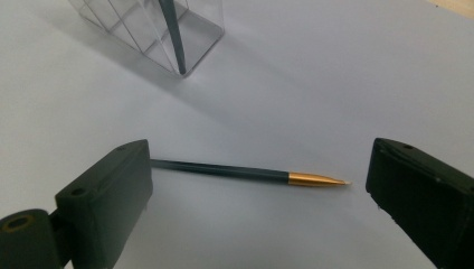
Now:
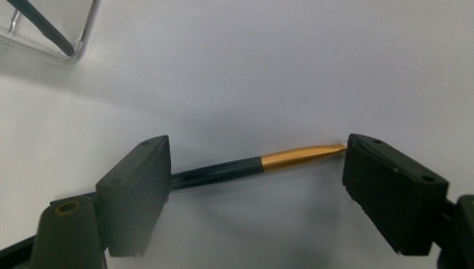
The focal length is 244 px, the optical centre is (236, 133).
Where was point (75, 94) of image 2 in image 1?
[174, 97]
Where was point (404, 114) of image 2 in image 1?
hidden
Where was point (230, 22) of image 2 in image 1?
[289, 86]
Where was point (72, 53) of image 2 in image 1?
[183, 73]
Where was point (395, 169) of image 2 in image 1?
on the gripper
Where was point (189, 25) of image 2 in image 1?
[263, 80]
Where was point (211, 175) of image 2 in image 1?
[252, 174]
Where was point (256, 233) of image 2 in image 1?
[270, 227]
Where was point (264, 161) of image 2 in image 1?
[290, 176]
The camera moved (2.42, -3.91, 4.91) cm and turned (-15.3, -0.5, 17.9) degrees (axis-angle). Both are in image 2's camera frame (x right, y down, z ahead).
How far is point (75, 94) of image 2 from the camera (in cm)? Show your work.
Same point in image 1: (174, 97)
Lens distortion: small
Corrected for the turn = (174, 97) rotated by (15.3, 0.5, -17.9) degrees = (153, 50)
Disparity in x = 153 - 75 = 78 px
Pixels from centre = 153 - 236 = -83 px
Depth = (focal length * move right - pixels from centre * move ahead) / disparity = (244 * 2.42 - (-83) * 4.91) / 78 = (590.48 - (-407.53)) / 78 = 998.01 / 78 = 12.8 cm
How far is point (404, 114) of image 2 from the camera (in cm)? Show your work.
Same point in image 1: hidden, so can't triangulate
Estimated depth: about 10.7 cm
